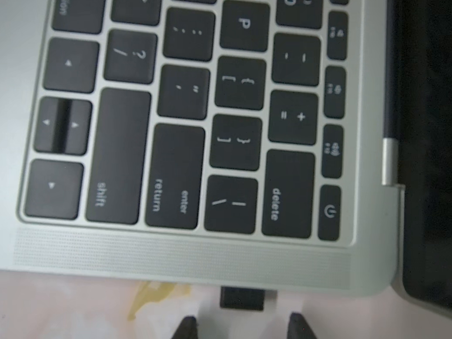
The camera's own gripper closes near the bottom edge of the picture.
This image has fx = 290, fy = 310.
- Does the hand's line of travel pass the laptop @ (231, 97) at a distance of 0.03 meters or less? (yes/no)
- no
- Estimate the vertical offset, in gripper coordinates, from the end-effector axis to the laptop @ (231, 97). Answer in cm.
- up 6 centimeters
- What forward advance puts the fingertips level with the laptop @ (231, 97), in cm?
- 3 centimeters
